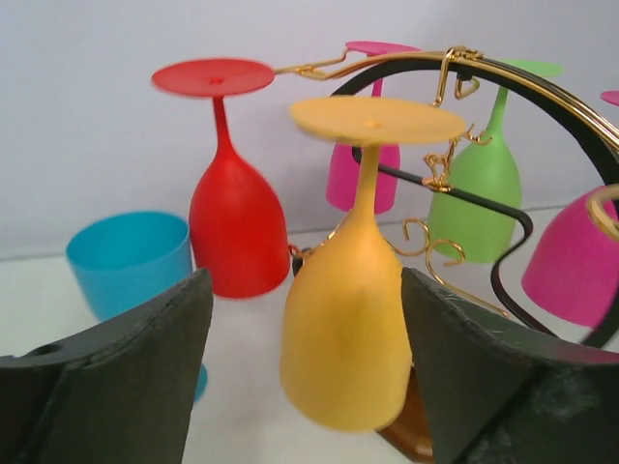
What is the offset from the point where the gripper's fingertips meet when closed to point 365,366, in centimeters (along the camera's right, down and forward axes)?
(2.9, 5.1, 4.4)

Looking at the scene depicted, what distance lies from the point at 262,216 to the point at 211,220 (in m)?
0.038

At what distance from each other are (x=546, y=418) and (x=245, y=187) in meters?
0.242

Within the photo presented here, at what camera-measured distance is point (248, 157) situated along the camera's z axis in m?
0.559

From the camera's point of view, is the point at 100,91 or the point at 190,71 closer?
the point at 190,71

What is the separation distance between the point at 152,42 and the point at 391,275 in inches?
17.28

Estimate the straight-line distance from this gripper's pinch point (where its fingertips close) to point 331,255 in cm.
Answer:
4.8

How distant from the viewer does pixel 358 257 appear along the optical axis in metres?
0.187

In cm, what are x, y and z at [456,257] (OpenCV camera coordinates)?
(13.7, 2.4, 35.6)

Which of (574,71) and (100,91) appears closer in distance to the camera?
(100,91)

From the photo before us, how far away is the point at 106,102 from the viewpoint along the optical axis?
481 millimetres

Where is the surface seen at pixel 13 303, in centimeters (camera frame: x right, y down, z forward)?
(-36.5, 8.6, 45.4)

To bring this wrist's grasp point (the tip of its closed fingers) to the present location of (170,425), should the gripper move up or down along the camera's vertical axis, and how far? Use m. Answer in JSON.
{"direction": "down", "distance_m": 0.036}

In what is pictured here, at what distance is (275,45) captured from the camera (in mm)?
490

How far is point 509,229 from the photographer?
1.125 ft

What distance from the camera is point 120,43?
451 mm

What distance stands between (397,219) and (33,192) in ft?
1.851

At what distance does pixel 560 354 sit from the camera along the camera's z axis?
0.219 feet

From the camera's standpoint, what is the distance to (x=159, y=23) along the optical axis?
450mm

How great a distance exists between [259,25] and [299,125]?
0.391 m

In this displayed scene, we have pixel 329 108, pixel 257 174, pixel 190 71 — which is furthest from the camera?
pixel 257 174

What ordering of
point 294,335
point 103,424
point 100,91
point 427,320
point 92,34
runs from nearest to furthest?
1. point 103,424
2. point 427,320
3. point 294,335
4. point 92,34
5. point 100,91

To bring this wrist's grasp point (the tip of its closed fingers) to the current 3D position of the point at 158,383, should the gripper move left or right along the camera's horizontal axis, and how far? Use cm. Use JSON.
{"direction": "left", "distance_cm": 3.8}

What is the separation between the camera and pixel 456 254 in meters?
0.354

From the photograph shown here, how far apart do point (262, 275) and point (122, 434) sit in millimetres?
227

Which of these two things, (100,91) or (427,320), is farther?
(100,91)

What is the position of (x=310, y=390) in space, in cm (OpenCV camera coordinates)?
(-0.1, 8.8, 20.9)
